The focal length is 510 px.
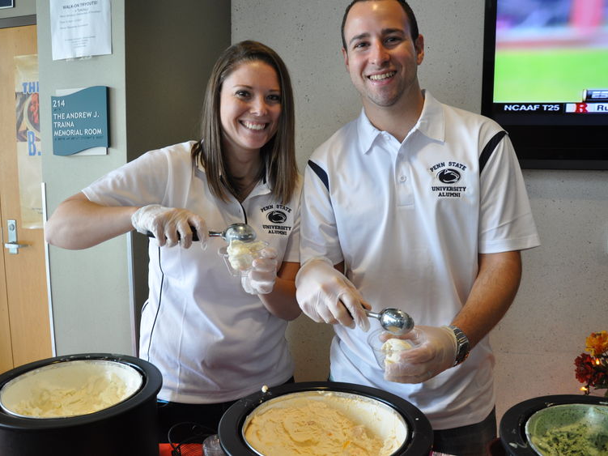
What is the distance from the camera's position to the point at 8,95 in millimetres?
3033

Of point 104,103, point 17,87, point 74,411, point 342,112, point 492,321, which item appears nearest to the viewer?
point 74,411

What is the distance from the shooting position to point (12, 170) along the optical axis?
3.07 meters

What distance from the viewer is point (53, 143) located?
214cm

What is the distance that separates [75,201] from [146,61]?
34.3 inches

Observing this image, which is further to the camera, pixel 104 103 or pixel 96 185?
pixel 104 103

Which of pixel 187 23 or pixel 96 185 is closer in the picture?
pixel 96 185

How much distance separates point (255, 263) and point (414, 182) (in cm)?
51

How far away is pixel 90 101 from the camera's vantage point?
2018 mm

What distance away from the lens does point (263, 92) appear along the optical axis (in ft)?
5.01

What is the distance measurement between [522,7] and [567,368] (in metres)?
1.53

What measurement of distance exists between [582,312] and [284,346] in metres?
1.38

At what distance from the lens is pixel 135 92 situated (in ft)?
6.63

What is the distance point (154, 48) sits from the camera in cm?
211

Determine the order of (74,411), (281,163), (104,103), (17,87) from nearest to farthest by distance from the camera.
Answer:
1. (74,411)
2. (281,163)
3. (104,103)
4. (17,87)

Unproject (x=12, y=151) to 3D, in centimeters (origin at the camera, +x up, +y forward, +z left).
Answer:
(46, 306, 178)

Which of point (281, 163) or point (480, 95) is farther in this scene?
point (480, 95)

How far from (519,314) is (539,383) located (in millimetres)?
323

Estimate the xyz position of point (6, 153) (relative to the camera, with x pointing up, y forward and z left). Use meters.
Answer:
(0.46, 3.07, 1.82)

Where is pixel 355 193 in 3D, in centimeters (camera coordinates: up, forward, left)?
(10, 146, -15)

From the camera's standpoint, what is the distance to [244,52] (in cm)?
152

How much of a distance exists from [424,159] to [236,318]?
71 centimetres

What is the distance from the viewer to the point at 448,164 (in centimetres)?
142
